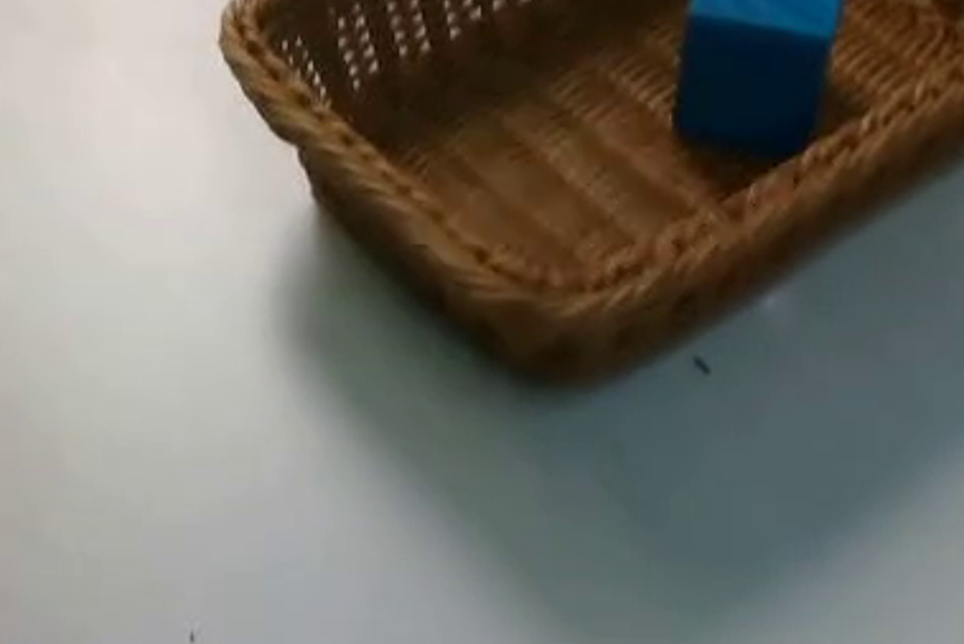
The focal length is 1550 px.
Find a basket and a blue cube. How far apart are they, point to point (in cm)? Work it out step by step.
Basket: at (464, 64), depth ~ 60.5 cm
Blue cube: at (769, 1), depth ~ 54.3 cm
Difference in the image plane ~ 10.3 cm
Depth difference = 60.5 - 54.3 = 6.2 cm
Distance = sqrt(difference in the image plane**2 + depth difference**2) = sqrt(10.3**2 + 6.2**2) = 12.0 cm
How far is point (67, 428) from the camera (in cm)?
51.1
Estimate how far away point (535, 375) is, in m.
0.516
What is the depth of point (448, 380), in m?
0.521
